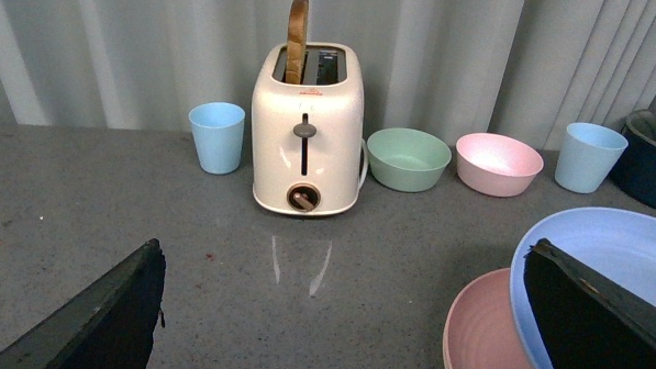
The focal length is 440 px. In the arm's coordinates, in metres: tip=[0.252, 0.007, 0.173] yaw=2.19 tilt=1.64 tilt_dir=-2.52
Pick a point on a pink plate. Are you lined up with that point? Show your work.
Pink plate: at (491, 355)
Spot straight below the gripper: below the image
Offset right in the image ≈ 0.168 m
Offset up in the image ≈ 0.194 m
Image right, in the arm's axes = (cos(yaw), sin(yaw)) = (cos(2.19), sin(2.19)) = (-0.580, 0.814)
Image up, in the arm's axes = (-sin(yaw), cos(yaw)) = (-0.814, -0.580)
Move = offset right * image right + offset up * image up = 0.168 * (-0.580, 0.814) + 0.194 * (-0.814, -0.580) = (-0.255, 0.024) m
Goal = tip + move = (0.252, 0.007) + (-0.255, 0.024) = (-0.003, 0.031) m
Length of the move = sqrt((-0.255)^2 + 0.024^2) = 0.256 m
Lined up (within 0.02 m)? 0.256 >= 0.02, so no
